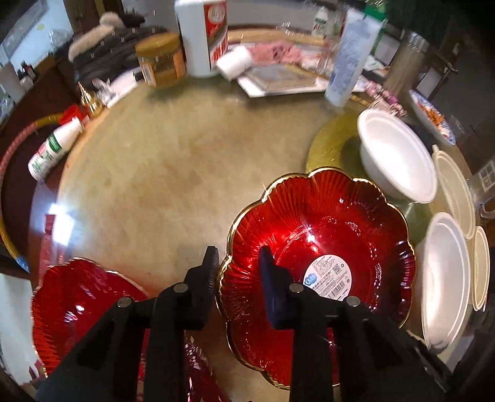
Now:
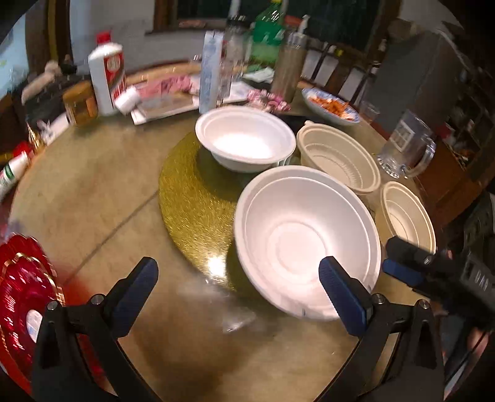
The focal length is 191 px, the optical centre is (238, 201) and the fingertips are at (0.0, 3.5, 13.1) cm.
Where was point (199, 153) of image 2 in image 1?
[342, 152]
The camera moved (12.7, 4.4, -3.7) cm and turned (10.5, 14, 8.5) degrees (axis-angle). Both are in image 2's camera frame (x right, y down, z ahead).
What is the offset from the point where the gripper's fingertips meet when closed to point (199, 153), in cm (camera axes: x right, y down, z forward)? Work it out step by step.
Match in image 1: (342, 152)
Lens distortion: too large to triangulate
Depth by eye ~ 28.0 cm
Right of the camera ~ -5.9 cm
Down from the camera ~ -7.4 cm
Offset = (right, down, depth) - fingertips = (-5.9, -7.4, 28.0) - (0.0, 3.5, 13.1) = (-5.9, -10.9, 14.9) cm
Is that point where the fingertips would close? no
